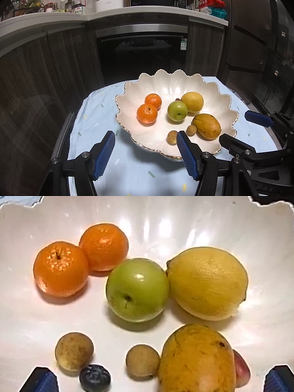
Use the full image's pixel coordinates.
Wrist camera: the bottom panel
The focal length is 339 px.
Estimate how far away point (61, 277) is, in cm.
25.9
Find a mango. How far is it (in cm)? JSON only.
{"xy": [197, 375], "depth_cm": 18.3}
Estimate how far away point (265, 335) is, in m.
0.25
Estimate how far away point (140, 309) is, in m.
0.24
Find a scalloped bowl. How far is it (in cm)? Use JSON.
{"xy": [266, 232], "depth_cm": 29.8}
